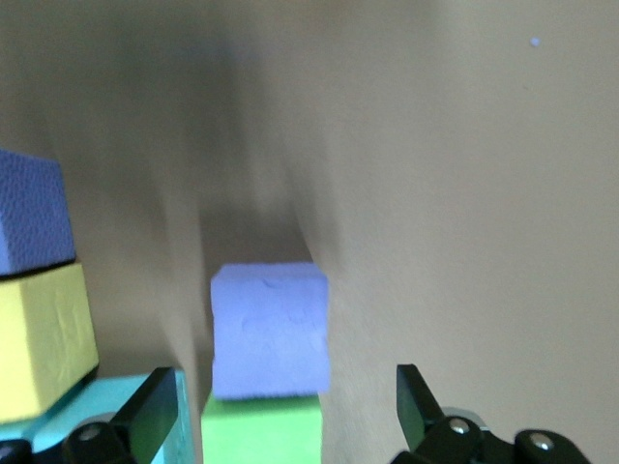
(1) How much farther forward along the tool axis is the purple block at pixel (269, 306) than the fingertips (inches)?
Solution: 0.4 in.
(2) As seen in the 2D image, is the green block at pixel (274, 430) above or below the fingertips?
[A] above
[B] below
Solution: [B]
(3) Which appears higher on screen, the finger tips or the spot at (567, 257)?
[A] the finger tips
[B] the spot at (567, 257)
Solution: [B]
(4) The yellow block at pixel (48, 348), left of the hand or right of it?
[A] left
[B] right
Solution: [A]
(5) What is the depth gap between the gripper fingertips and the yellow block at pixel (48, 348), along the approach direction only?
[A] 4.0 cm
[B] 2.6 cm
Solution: [B]
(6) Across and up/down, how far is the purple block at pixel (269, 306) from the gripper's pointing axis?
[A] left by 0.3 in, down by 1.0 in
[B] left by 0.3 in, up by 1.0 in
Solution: [B]
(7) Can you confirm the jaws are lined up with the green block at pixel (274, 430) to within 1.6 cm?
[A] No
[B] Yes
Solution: [A]
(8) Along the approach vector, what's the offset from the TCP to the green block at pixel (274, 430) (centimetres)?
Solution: 1.2 cm.
